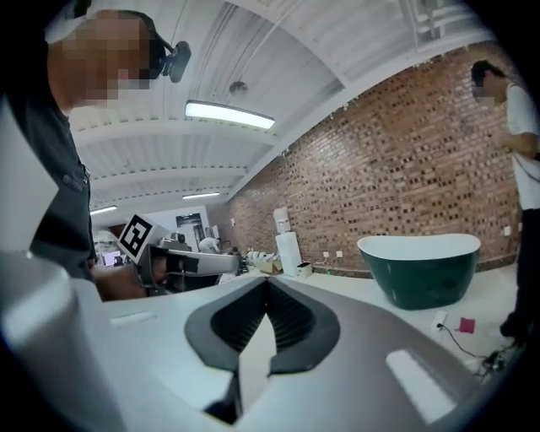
farther from camera (the surface at [332, 150] vs the surface at [177, 159]) ... the surface at [177, 159]
straight-line distance the surface at [157, 186] to the surface at [248, 223] ... 3.00 m
range the surface at [177, 159] to the surface at [180, 213] ... 6.53 m
camera depth of the surface at [302, 197] ... 2.22 m
distance from camera to the surface at [180, 213] ... 7.38 m
